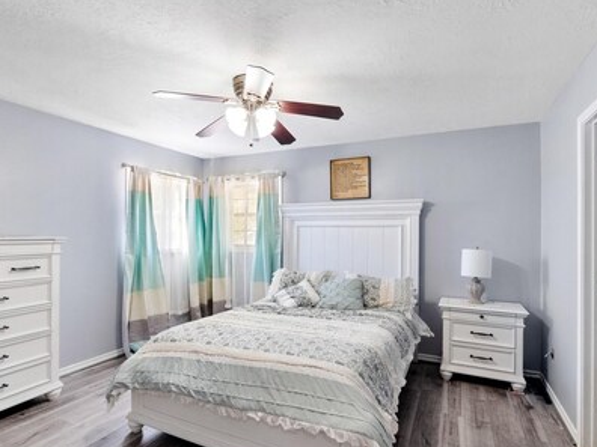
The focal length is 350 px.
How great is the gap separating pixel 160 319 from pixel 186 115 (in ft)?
7.84

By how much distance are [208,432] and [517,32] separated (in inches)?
113

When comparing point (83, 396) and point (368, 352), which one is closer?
point (368, 352)

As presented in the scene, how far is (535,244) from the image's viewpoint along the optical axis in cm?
335

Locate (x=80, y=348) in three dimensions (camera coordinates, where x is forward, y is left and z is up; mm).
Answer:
(3494, 2152, -1244)

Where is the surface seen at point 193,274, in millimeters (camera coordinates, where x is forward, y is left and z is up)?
(4639, 1370, -680)

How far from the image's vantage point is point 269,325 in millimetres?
2593

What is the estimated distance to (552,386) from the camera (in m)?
2.83

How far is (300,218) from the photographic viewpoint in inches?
171

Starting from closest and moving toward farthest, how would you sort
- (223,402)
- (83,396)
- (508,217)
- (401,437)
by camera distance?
(223,402) < (401,437) < (83,396) < (508,217)

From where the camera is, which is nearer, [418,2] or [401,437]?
[418,2]

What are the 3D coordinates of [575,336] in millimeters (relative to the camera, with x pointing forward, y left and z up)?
(2295, -1820, -747)

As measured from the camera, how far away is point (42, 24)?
1.90 metres

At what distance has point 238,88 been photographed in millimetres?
2278

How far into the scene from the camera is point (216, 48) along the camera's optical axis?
2.08 meters

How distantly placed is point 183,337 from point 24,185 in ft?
6.92

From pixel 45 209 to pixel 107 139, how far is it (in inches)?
38.3

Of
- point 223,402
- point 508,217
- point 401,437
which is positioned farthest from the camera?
point 508,217

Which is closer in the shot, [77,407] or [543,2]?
[543,2]

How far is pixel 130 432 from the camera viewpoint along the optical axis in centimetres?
238

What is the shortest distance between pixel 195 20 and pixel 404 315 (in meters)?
2.69

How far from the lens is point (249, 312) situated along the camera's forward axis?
3.09 meters

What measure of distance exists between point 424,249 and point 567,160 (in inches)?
61.5
